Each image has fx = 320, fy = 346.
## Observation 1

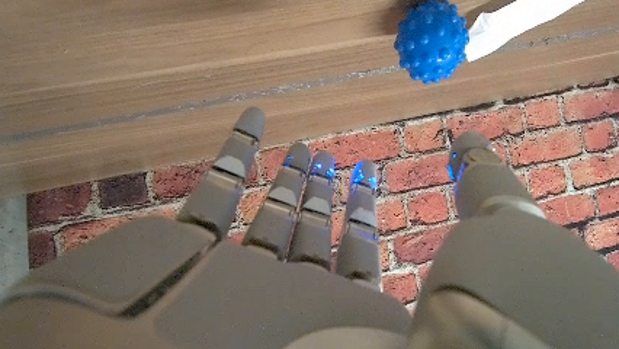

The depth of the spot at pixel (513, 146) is 666 mm.
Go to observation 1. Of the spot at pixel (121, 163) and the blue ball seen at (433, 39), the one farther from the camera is the spot at pixel (121, 163).
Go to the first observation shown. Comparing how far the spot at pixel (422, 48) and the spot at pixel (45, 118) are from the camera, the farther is the spot at pixel (45, 118).
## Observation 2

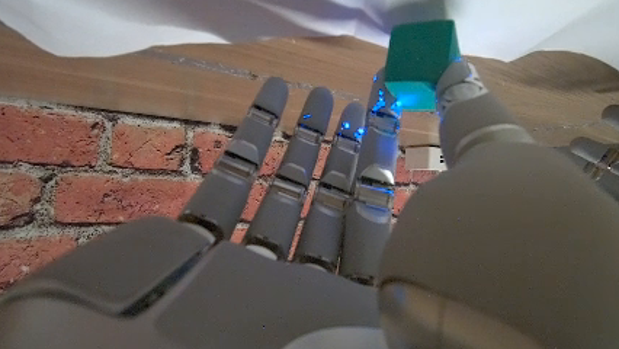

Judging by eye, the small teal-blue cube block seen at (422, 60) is 125 mm from the camera.
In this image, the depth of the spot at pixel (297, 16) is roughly 153 mm.
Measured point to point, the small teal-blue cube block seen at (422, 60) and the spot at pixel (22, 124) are 460 mm apart.
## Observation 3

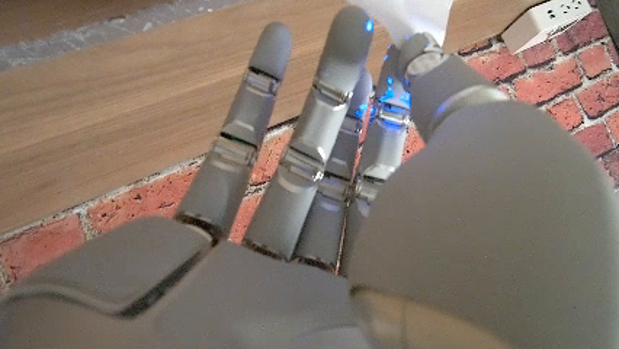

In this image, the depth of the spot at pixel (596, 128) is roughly 614 mm.
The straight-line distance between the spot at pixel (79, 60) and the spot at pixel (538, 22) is 638 mm.
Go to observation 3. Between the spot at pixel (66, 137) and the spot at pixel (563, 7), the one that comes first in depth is the spot at pixel (66, 137).
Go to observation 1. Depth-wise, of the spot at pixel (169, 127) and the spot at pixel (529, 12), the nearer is the spot at pixel (529, 12).
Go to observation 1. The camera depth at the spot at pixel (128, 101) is 315 mm.
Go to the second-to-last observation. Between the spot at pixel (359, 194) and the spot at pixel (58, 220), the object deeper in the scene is the spot at pixel (58, 220).
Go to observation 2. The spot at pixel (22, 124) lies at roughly 403 mm from the camera.
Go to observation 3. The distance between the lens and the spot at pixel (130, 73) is 256 mm.
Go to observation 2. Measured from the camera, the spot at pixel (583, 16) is 125 mm away.
